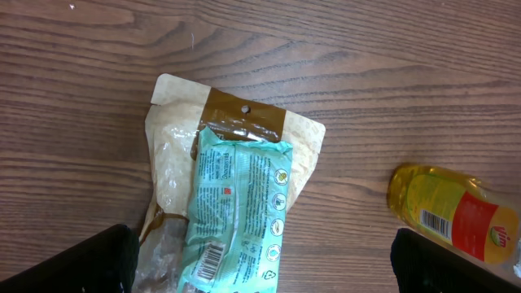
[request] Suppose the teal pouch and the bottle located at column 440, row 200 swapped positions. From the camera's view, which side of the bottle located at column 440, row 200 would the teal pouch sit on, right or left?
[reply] right
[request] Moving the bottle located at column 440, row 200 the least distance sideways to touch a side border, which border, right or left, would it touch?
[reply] right
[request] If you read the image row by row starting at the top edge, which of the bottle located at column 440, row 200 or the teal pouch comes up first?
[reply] the bottle
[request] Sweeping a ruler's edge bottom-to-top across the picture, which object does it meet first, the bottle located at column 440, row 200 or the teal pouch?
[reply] the teal pouch
